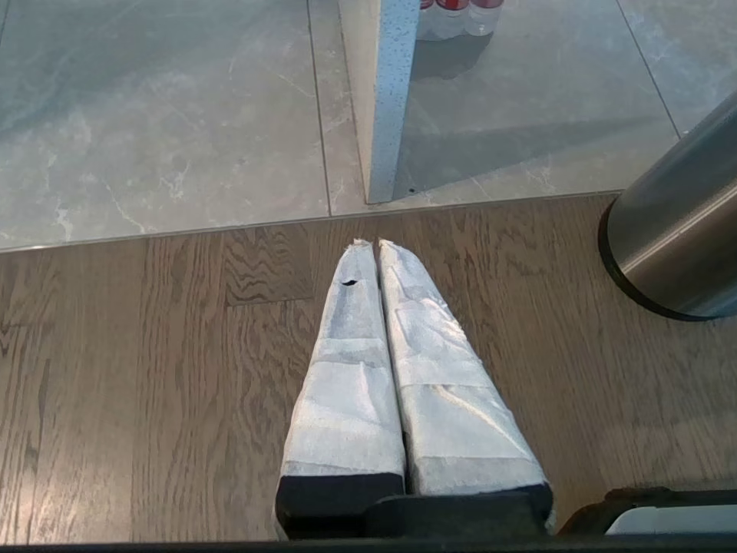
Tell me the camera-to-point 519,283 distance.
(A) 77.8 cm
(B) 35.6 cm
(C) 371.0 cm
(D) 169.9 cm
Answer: (A)
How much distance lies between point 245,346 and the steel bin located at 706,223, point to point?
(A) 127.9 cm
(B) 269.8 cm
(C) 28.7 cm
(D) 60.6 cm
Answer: (D)
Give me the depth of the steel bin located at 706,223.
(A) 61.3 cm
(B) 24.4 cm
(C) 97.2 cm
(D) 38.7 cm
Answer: (A)
